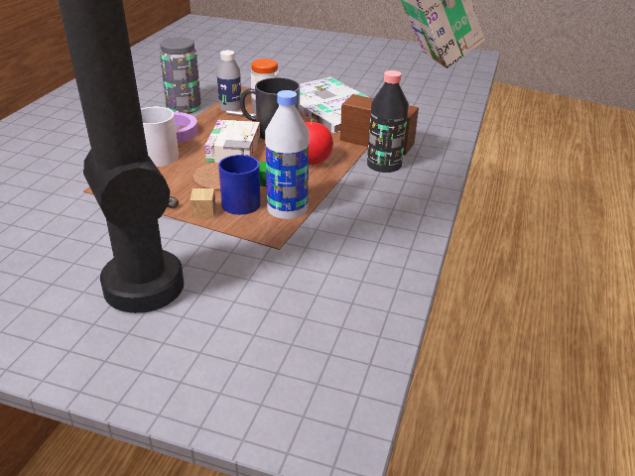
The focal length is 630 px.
less depth (the box at (232, 140) vs the spot at pixel (522, 349)) = the box at (232, 140)
larger camera distance the spot at pixel (103, 184) or the block at (202, 202) = the block at (202, 202)
nearer of the spot at pixel (603, 293) and the bottle at (388, 125) = the bottle at (388, 125)
the spot at pixel (486, 329) depth estimate = 85 inches
the spot at pixel (325, 157) depth = 47 inches
the block at (202, 202) / the bottle at (388, 125) distance = 14 inches
estimated depth of the spot at pixel (286, 170) = 40 inches
